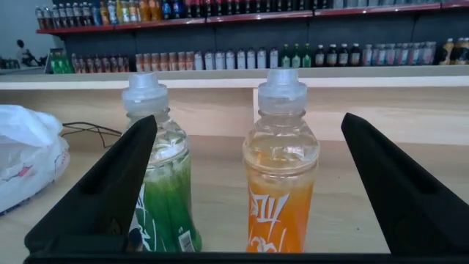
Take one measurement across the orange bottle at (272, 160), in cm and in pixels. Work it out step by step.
True size ≈ 5.7 cm
Edges: (244, 160), (318, 160)
Apparent size = 318 - 244 = 74 px
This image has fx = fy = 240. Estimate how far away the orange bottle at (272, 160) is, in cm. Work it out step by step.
Distance = focal length · true size / apparent size = 240 · 5.7 / 74 = 18.5 cm
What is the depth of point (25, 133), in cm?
53.6
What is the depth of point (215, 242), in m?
0.34
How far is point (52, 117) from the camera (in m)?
0.53
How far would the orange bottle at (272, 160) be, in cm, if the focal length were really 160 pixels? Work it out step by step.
Distance = focal length · true size / apparent size = 160 · 5.7 / 74 = 12.3 cm
